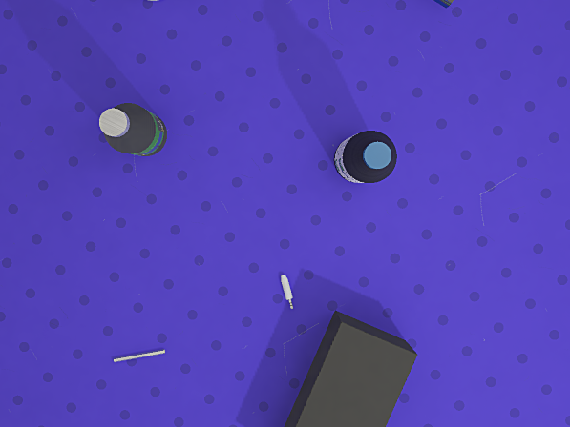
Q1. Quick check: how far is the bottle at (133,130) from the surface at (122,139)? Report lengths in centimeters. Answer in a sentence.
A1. Going straight from the bottle at (133,130) to the surface at (122,139) covers 1.9 cm.

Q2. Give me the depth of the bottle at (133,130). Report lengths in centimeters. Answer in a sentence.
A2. Measured from the camera, the bottle at (133,130) is 87.3 cm away.

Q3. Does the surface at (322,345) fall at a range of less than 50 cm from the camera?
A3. no

